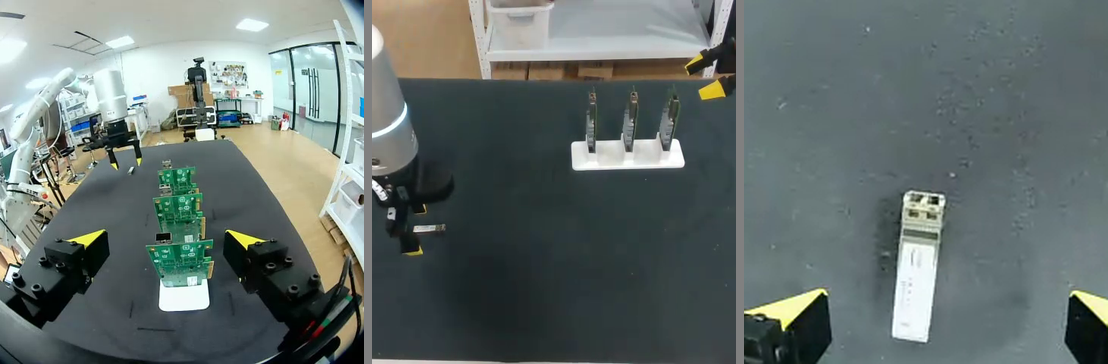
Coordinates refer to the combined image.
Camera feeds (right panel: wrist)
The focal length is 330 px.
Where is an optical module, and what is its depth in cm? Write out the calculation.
Location: (919, 288)
Edges: (897, 264), (936, 268)
Apparent span = sqrt((936 - 897)**2 + (268 - 264)**2) = 39 px
Real span ~ 1.3 cm
Depth = focal length * real span / apparent span = 330 * 1.3 / 39 = 11.0 cm
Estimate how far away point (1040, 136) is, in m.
0.115
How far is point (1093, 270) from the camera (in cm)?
11.3
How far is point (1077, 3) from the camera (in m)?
0.116
